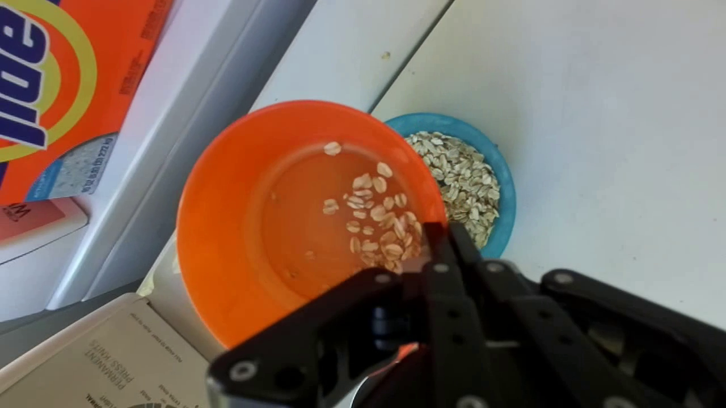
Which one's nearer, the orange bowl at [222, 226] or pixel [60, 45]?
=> The orange bowl at [222, 226]
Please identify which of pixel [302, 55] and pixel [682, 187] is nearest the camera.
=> Pixel [682, 187]
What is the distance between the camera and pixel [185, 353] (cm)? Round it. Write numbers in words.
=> Thirty-seven centimetres
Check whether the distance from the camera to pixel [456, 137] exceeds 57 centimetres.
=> No
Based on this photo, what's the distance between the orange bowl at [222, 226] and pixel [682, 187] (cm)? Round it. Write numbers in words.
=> Twenty-nine centimetres
